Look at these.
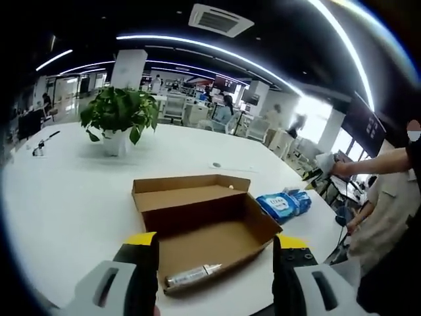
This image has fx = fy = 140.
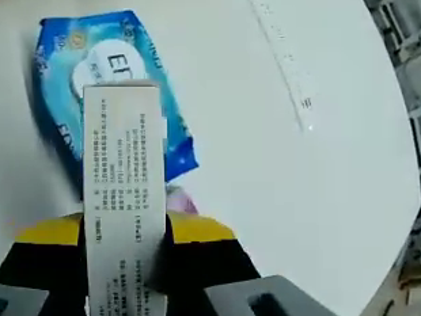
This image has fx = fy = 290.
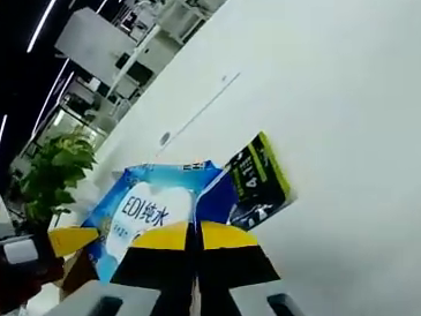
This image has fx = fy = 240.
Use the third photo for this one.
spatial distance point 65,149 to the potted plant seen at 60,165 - 0.2 ft
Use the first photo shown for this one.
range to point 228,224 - 1.3 ft
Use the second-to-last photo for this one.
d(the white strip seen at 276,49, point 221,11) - 0.4 ft
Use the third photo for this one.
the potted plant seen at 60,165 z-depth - 2.3 ft
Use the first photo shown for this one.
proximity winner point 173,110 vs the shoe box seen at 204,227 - the shoe box seen at 204,227
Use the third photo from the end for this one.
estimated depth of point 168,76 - 16.3 ft
